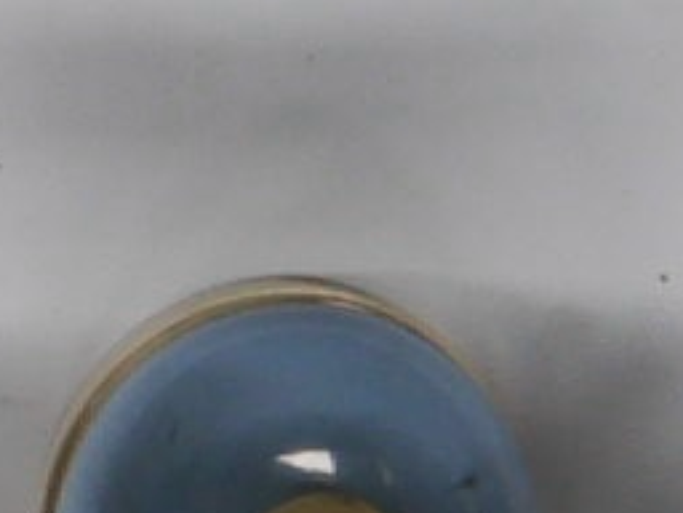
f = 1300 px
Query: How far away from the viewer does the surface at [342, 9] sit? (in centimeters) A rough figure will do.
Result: 18
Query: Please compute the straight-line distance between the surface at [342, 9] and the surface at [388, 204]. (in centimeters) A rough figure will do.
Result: 3
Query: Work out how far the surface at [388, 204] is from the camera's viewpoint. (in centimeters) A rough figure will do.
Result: 18
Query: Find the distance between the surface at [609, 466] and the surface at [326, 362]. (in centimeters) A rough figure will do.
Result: 6
